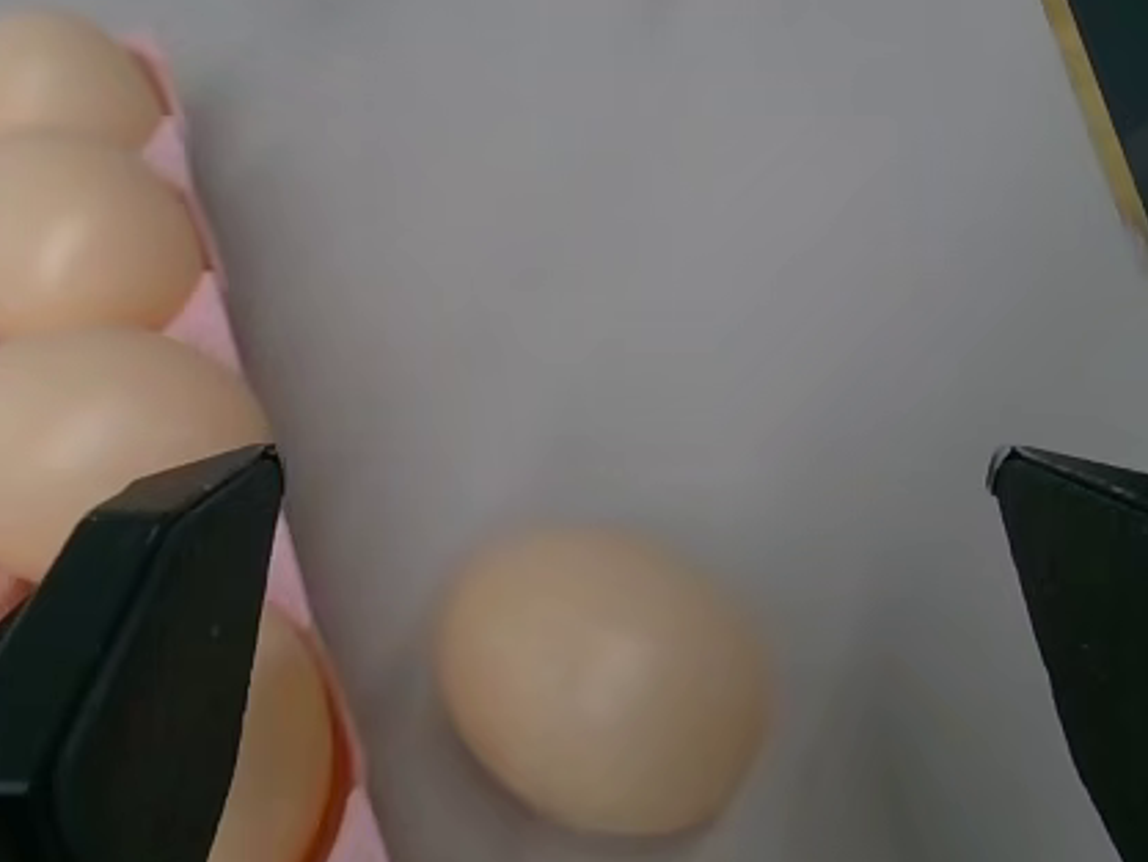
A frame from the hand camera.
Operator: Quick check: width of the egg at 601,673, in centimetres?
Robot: 4.3cm
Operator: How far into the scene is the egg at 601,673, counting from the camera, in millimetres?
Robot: 127mm
